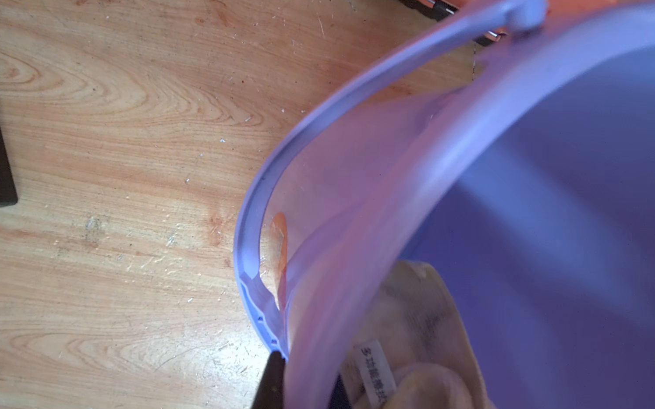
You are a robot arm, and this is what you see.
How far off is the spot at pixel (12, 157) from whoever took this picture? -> roughly 21.9 cm
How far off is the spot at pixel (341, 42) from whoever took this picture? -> roughly 28.2 cm
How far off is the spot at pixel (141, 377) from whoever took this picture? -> roughly 24.6 cm
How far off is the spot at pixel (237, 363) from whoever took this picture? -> roughly 26.4 cm
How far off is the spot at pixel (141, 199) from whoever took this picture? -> roughly 24.3 cm
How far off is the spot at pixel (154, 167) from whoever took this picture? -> roughly 24.5 cm
